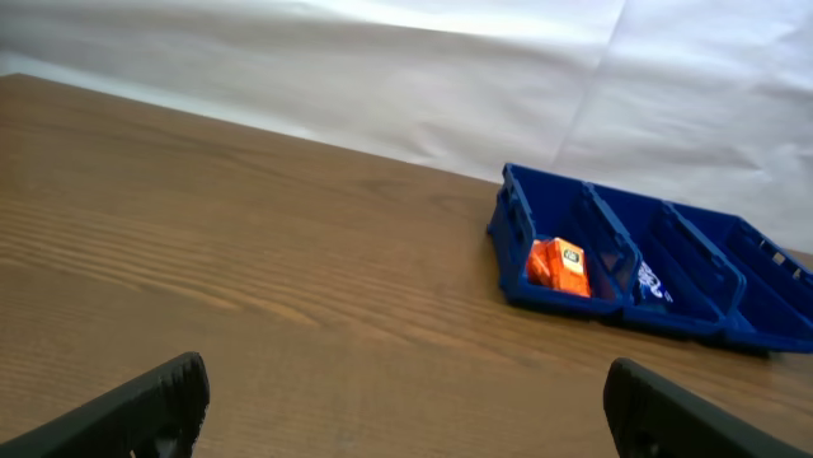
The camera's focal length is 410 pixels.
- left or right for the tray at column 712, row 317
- Right.
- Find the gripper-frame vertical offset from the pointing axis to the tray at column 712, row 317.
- Down: 6.4 inches.
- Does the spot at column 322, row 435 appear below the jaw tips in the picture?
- Yes.
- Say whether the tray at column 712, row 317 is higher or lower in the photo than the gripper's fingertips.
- Higher.
